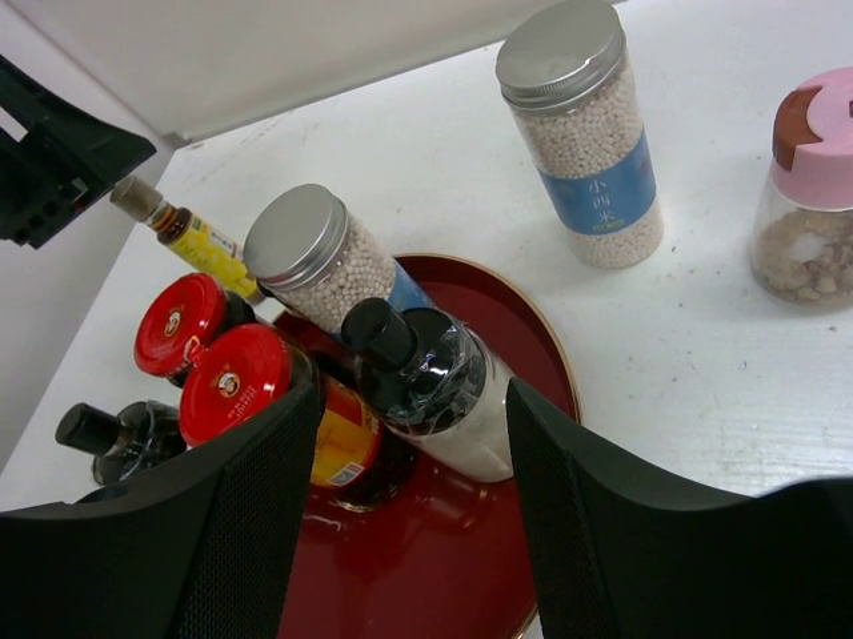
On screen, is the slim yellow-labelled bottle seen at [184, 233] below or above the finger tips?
Above
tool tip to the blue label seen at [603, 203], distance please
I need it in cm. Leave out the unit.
18.8
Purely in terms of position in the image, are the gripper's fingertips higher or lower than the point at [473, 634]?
Higher
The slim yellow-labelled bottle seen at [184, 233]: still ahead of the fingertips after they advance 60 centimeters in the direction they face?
Nope
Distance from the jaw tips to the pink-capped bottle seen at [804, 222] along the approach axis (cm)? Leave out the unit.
10.0
